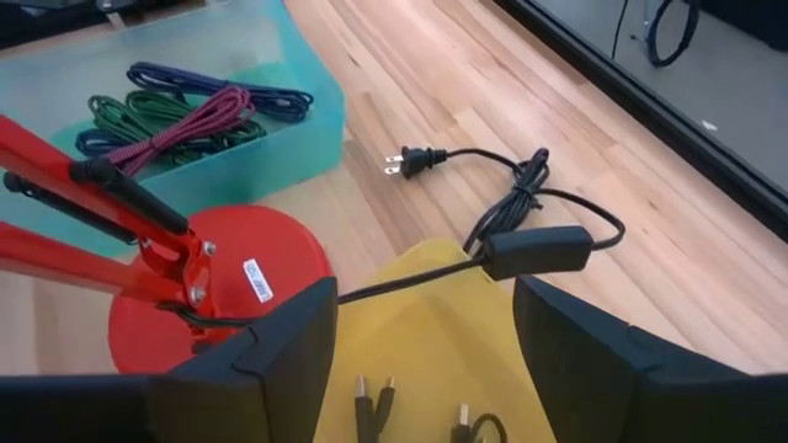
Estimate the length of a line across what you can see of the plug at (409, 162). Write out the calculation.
Physical size: about 4.4 cm
Edge pixels: (386, 161), (436, 164)
Apparent size = sqrt((436 - 386)^2 + (164 - 161)^2) = 50 px
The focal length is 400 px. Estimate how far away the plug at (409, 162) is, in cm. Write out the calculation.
Distance from the camera = focal length * physical size / apparent size = 400 * 4.4 / 50 = 35.2 cm
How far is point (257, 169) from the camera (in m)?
0.299
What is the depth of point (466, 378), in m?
0.254
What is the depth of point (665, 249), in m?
0.306
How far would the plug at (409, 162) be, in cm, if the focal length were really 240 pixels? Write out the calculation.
Distance from the camera = focal length * physical size / apparent size = 240 * 4.4 / 50 = 21.1 cm
